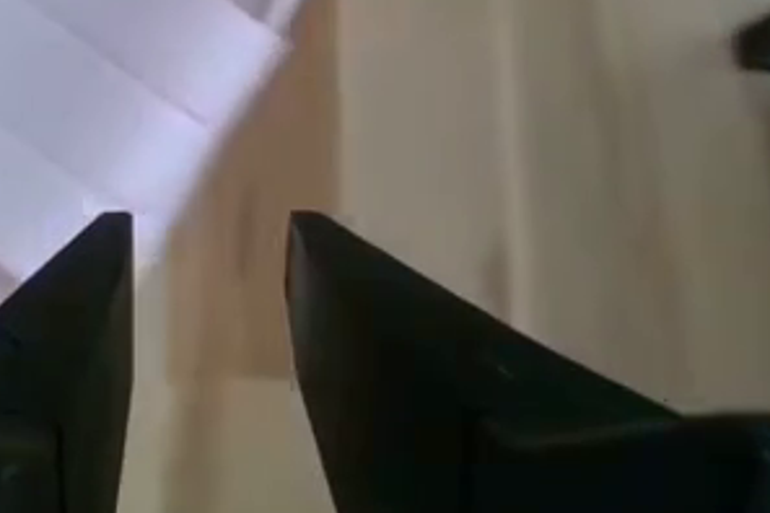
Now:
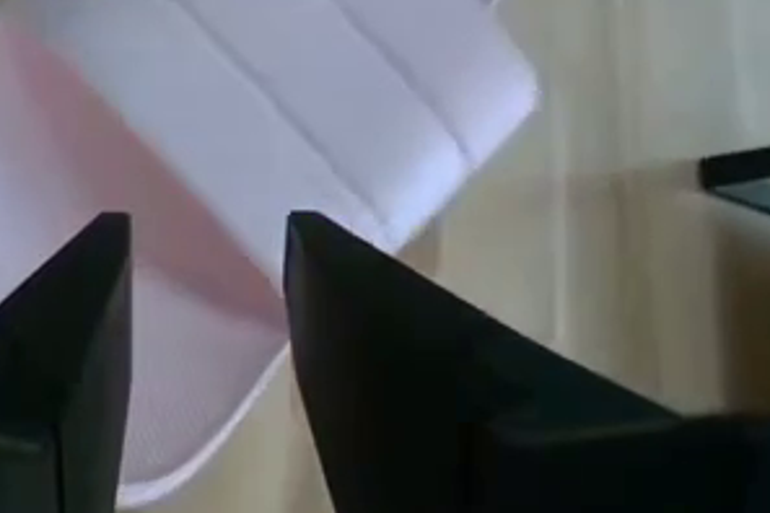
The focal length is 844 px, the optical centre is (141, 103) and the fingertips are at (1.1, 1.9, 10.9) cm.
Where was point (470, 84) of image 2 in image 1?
[189, 56]
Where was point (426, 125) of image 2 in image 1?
[146, 104]
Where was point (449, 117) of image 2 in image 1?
[169, 92]
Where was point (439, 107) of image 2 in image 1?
[155, 85]
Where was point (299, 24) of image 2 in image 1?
[4, 31]
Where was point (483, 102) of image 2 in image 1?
[204, 70]
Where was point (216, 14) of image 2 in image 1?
out of view
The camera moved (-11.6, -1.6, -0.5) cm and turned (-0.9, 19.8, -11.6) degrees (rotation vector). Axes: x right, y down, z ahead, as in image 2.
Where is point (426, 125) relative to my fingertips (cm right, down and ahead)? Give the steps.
In image 1: (146, 104)
Lens distortion: small
Without the rotation = (146, 104) rotated by (0.9, -19.8, 11.6) degrees = (-154, 60)
Disparity in x = -154 - 426 = -580 px
Pixels from centre = -154 - 141 = -295 px
Depth = (focal length · move right - pixels from centre · move ahead) / disparity = (844 · (-11.6) - (-295) · (-0.5)) / (-580) = (-9790.4 - 147.5) / (-580) = -9937.9 / (-580) = 17.1 cm
Right of the camera = (x - centre x) · depth / focal length = (426 - 141) · 17.1 / 844 = 5.8 cm
Down from the camera = (y - centre y) · depth / focal length = (125 - 103) · 17.1 / 844 = 0.4 cm
From the fingertips = (right, down, depth) - fingertips = (5.8, 0.4, 17.1) - (1.1, 1.9, 10.9) = (4.7, -1.5, 6.2) cm
Would the fingertips close on that exact spot? no
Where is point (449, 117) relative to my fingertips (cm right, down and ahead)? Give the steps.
In image 1: (169, 92)
Lens distortion: small
Without the rotation = (169, 92) rotated by (0.9, -19.8, 11.6) degrees = (-126, 53)
Disparity in x = -126 - 449 = -575 px
Pixels from centre = -126 - 141 = -267 px
Depth = (focal length · move right - pixels from centre · move ahead) / disparity = (844 · (-11.6) - (-267) · (-0.5)) / (-575) = (-9790.4 - 133.5) / (-575) = -9923.9 / (-575) = 17.3 cm
Right of the camera = (x - centre x) · depth / focal length = (449 - 141) · 17.3 / 844 = 6.3 cm
Down from the camera = (y - centre y) · depth / focal length = (117 - 103) · 17.3 / 844 = 0.3 cm
From the fingertips = (right, down, depth) - fingertips = (6.3, 0.3, 17.3) - (1.1, 1.9, 10.9) = (5.2, -1.6, 6.4) cm
Would the fingertips close on that exact spot? no
